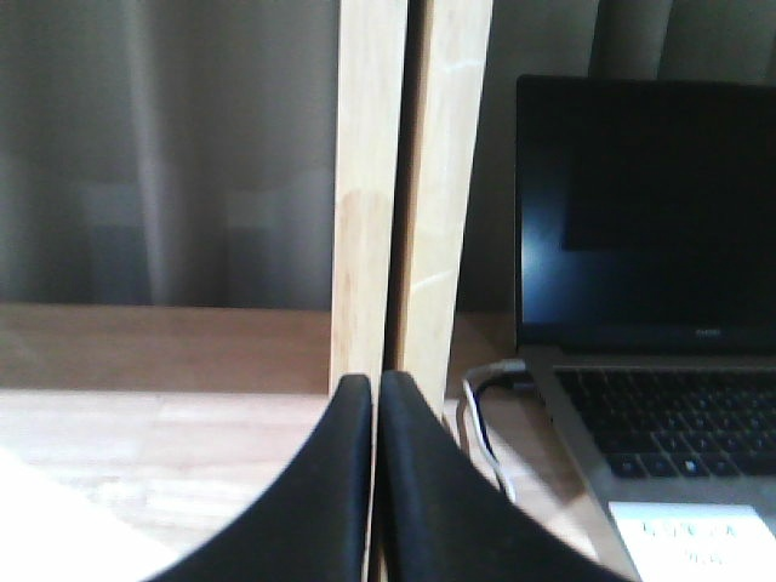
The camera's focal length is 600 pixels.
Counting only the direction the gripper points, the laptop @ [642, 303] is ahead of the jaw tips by 12 inches.
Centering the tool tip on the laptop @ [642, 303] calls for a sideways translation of 8 inches right.
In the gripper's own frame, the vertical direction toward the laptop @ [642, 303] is down.
